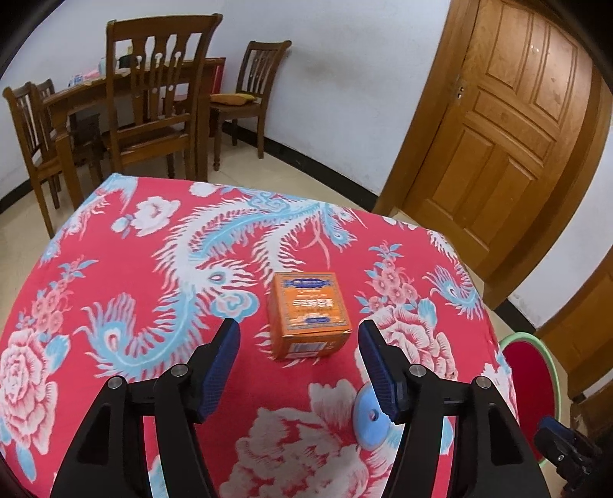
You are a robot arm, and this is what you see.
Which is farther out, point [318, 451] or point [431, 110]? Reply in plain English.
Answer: Comparing how far point [318, 451] and point [431, 110] are from the camera, the farther is point [431, 110].
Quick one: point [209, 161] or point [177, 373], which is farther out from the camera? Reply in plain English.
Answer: Measured from the camera, the farther of point [177, 373] and point [209, 161] is point [209, 161].
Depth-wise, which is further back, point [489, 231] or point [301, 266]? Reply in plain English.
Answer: Between point [489, 231] and point [301, 266], the greater distance from the camera belongs to point [489, 231].
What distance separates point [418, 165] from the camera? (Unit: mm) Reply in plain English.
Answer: Point [418, 165] is at a depth of 1198 millimetres.
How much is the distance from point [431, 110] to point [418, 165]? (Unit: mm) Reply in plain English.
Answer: The distance separating point [431, 110] and point [418, 165] is roughly 385 millimetres.
